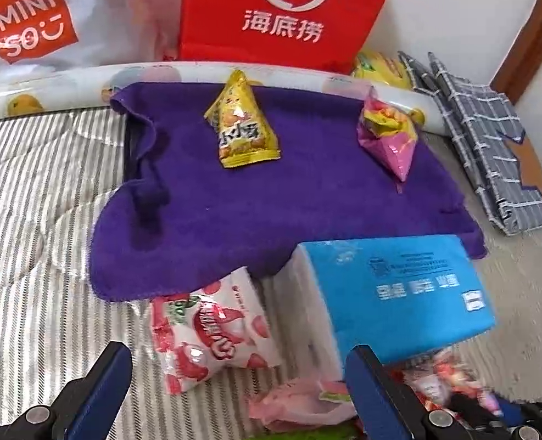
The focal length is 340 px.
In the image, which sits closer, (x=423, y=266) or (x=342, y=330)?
(x=342, y=330)

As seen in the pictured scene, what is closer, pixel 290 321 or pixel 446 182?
pixel 290 321

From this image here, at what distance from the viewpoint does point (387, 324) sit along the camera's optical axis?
18.5 centimetres

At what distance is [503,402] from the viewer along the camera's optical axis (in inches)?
7.28

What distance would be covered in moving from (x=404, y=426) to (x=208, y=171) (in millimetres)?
262

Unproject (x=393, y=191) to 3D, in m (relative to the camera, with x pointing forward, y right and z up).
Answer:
(0.349, 0.132, 0.033)

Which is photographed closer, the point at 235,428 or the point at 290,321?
the point at 235,428

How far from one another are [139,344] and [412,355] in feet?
0.572

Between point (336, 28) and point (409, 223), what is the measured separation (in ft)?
0.819

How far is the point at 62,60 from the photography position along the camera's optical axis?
0.906 ft

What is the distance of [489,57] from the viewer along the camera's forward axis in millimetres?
572

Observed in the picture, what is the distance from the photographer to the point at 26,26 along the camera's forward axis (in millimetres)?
230

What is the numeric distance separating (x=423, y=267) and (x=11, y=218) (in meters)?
0.323

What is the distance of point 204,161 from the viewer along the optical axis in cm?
30.1

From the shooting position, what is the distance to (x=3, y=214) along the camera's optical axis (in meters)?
0.219

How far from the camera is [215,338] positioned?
195 mm

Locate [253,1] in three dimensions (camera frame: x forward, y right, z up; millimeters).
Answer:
(325, -12, 249)
